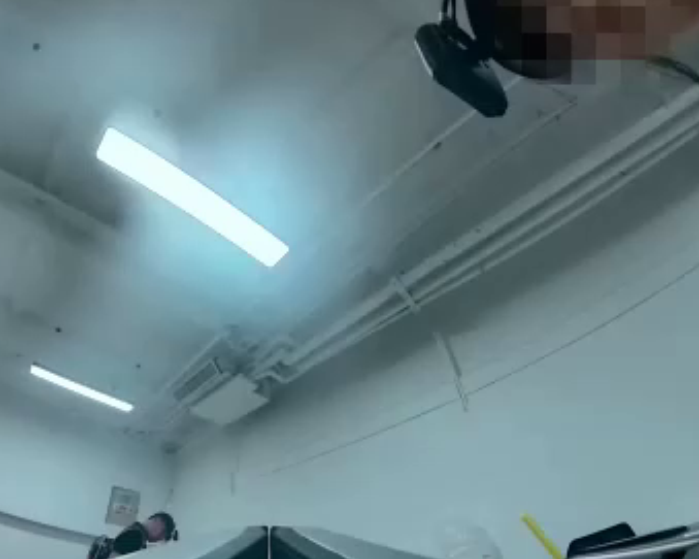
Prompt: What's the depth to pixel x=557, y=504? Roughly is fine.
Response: 4 feet

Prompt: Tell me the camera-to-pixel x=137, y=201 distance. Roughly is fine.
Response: 7 feet

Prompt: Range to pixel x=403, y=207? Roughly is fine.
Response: 9 feet

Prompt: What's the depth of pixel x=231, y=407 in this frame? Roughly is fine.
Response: 10 feet

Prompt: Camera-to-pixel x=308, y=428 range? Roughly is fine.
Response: 9 feet

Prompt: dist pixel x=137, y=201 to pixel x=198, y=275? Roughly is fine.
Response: 3 feet

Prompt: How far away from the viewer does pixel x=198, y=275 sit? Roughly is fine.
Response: 9 feet

